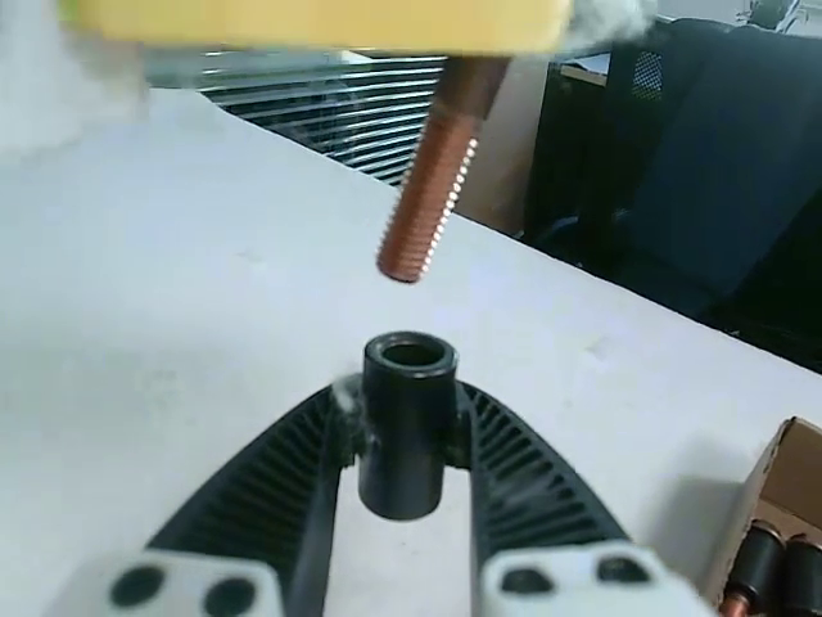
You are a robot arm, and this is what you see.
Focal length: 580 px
max dimension of the black sleeve at pixel <410, 451> (m) ... 0.041
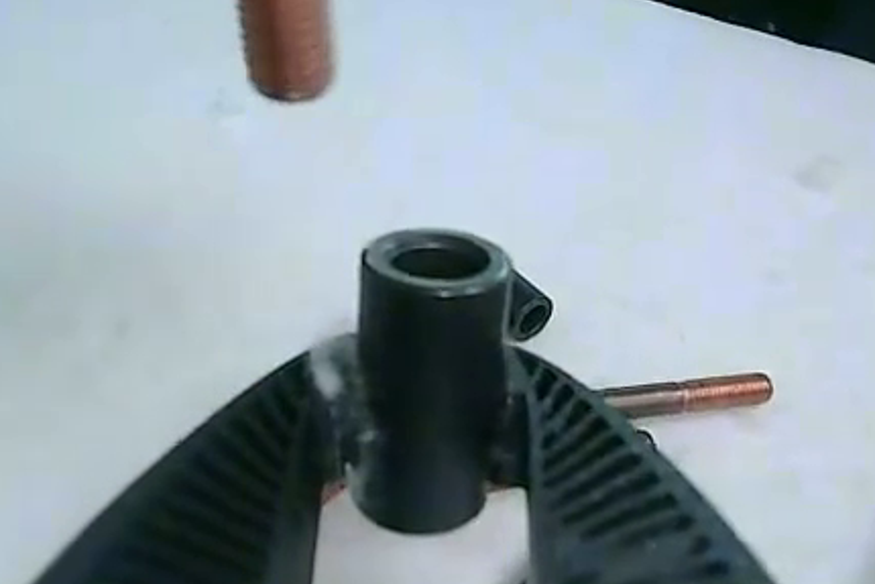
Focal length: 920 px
max dimension of the sleeve at pixel <436, 340> (m) ... 0.040
